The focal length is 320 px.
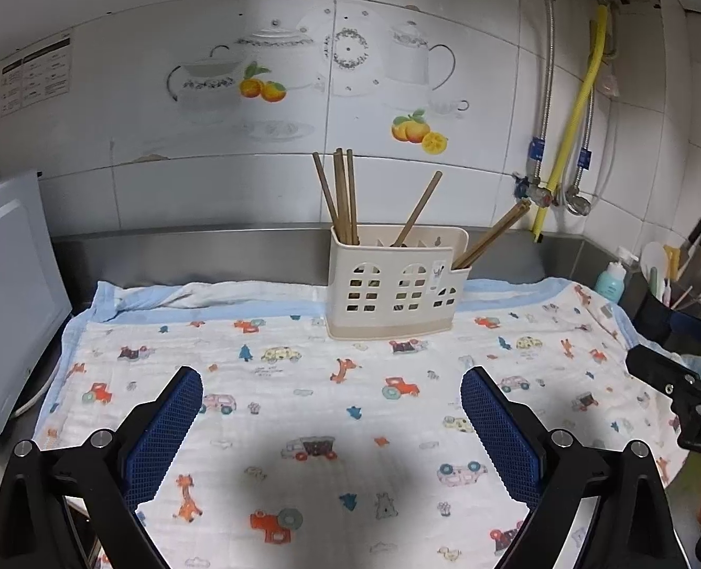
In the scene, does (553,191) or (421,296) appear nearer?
(421,296)

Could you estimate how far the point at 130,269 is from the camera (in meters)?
0.430

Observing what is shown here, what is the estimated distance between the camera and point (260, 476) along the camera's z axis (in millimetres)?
255

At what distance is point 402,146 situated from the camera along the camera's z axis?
0.468m

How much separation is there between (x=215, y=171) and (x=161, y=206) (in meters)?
0.104

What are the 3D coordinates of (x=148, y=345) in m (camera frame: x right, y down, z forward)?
(-0.273, 0.085, 0.371)

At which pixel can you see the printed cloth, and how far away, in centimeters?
[328,463], 27.8 centimeters

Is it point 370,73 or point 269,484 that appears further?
point 370,73

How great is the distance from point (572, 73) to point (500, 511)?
2.457ft

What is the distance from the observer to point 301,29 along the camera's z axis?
0.340 m

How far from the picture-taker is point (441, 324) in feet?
1.553

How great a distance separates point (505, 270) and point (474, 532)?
1.700 ft

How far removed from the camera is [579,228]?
0.648 m

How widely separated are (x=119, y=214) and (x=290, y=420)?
16.04 inches

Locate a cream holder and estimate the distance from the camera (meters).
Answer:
[396,285], 0.405 meters

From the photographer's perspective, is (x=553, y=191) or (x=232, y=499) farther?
(x=553, y=191)

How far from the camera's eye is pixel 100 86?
29.5 cm

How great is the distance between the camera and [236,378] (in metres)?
0.355

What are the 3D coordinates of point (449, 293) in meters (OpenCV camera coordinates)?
(0.139, 0.013, 0.442)
